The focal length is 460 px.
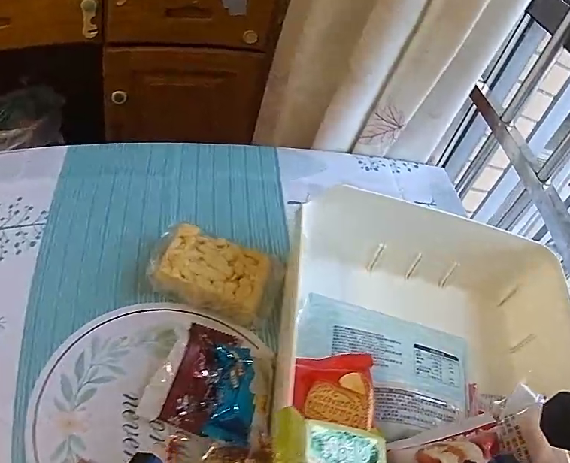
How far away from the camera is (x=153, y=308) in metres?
0.367

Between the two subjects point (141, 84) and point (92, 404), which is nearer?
point (92, 404)

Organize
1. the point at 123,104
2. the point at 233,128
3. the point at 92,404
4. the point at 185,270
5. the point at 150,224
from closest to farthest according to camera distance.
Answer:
the point at 92,404, the point at 185,270, the point at 150,224, the point at 123,104, the point at 233,128

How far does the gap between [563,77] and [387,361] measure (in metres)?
0.463

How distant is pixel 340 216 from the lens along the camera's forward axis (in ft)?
1.293

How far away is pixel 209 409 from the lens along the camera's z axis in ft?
1.019

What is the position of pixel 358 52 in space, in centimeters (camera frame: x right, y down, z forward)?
(7.1, -18.9, 45.5)

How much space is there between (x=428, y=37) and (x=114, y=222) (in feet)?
1.138

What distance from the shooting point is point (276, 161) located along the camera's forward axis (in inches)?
20.31

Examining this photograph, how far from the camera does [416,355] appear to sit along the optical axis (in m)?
0.350

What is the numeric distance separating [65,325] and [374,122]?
0.385 meters

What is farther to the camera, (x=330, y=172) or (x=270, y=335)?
(x=330, y=172)

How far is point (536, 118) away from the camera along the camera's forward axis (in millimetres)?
579

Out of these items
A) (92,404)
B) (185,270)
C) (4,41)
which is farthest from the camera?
(4,41)

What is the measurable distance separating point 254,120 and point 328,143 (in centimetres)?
56.5

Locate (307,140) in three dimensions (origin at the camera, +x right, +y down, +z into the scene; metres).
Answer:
(0.026, -0.114, 0.575)

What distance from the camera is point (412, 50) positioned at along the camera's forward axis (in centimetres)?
43.7

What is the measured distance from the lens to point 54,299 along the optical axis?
35.4cm

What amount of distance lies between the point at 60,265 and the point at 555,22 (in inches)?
25.81

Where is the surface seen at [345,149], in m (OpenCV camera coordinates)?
(0.071, -0.101, 0.558)

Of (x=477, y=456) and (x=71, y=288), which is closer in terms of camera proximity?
(x=477, y=456)

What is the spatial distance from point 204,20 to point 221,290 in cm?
71.5

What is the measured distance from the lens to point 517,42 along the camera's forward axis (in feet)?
2.050
